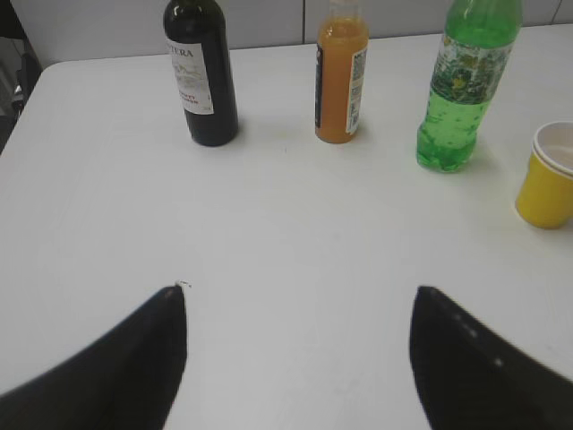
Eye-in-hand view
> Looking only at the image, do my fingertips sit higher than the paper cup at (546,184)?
no
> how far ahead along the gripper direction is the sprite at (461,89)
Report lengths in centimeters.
29.2
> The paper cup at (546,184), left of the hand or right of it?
right
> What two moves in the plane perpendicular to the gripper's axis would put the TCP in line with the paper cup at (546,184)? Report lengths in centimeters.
right: 21.7 / down: 4.7
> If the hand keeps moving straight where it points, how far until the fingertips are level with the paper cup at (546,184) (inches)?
10.3
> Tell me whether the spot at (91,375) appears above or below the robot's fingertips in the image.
below
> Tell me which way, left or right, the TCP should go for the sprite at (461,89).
right
